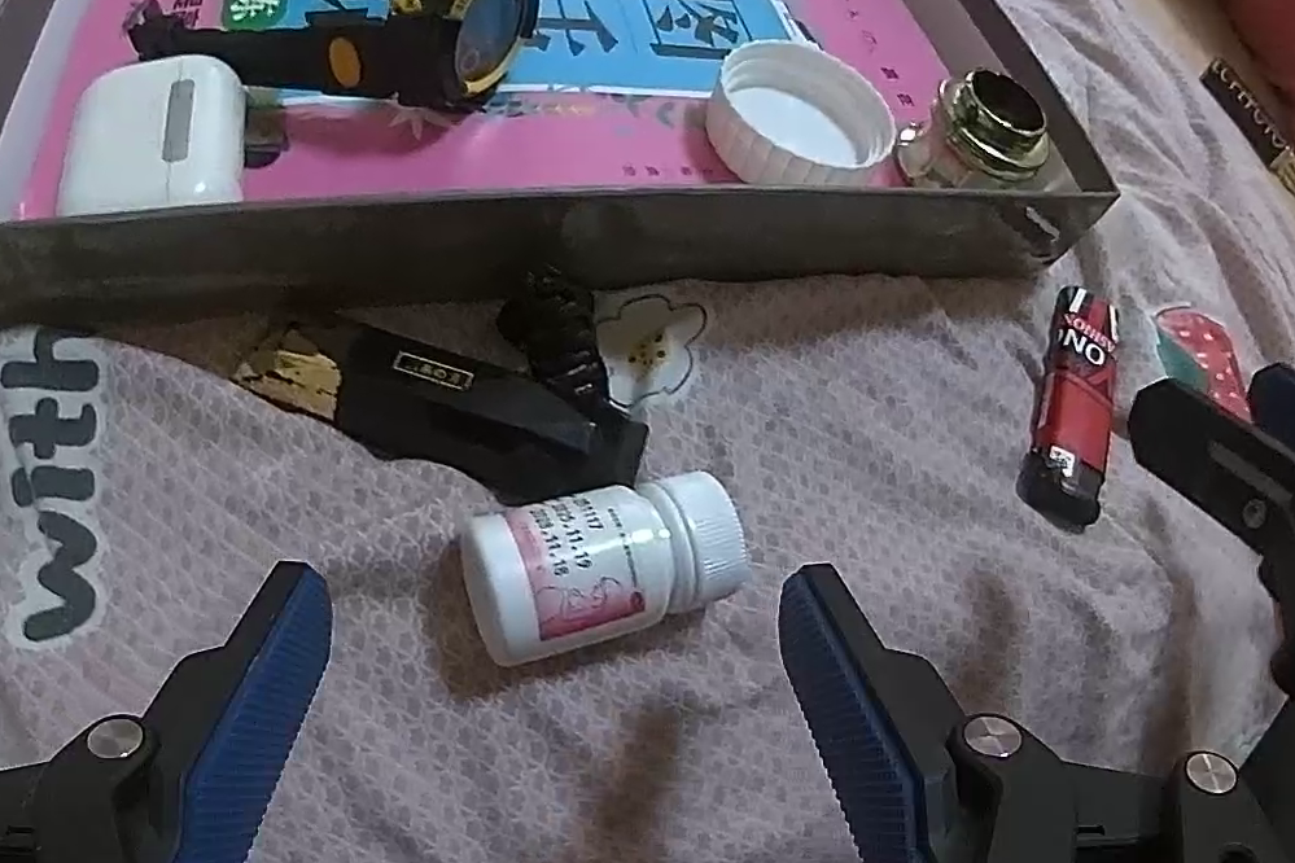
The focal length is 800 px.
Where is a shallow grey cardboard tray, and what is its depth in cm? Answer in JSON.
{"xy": [525, 244], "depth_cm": 16.3}
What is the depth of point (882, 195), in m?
0.167
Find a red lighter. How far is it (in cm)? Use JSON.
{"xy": [1076, 406], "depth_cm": 18.8}
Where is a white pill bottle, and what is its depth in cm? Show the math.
Position in the image: (603, 568)
Edges: (586, 493), (624, 636)
Apparent size = sqrt((624 - 586)^2 + (636 - 493)^2) = 148 px
Actual size: about 2.6 cm
Distance = focal length * actual size / apparent size = 800 * 2.6 / 148 = 14.1 cm
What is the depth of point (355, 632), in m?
0.140
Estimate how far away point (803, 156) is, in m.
0.185
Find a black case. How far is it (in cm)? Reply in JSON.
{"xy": [486, 406], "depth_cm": 15.6}
